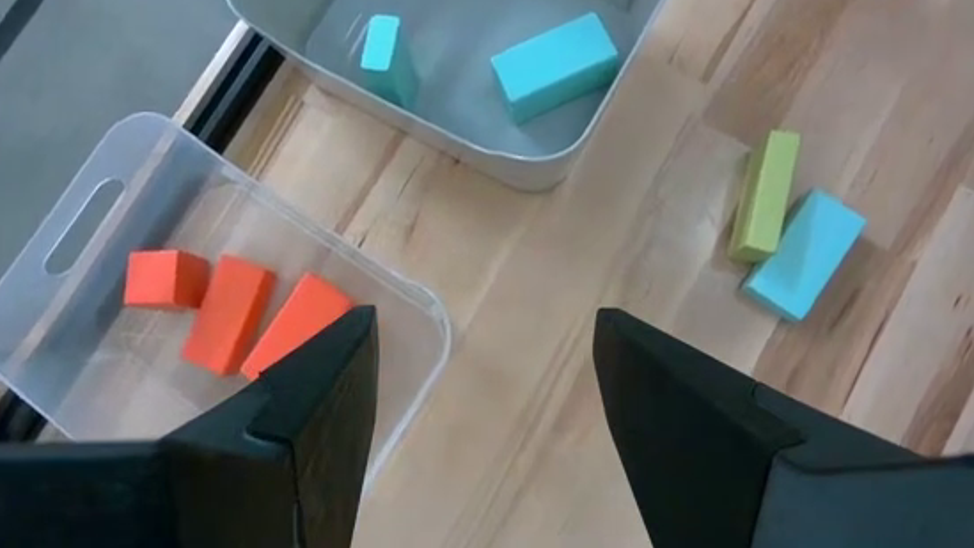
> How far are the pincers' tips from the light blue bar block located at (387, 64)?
0.209 m
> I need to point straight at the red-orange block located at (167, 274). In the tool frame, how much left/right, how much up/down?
0.162 m left, 0.068 m down
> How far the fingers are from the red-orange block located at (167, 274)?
0.255 m
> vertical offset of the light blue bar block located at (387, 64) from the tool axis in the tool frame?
0.039 m up
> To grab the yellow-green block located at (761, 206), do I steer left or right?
right
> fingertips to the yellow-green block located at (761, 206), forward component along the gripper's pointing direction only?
0.169 m
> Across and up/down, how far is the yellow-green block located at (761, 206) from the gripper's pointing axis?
0.141 m right, 0.025 m down
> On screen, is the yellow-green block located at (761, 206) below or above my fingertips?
above
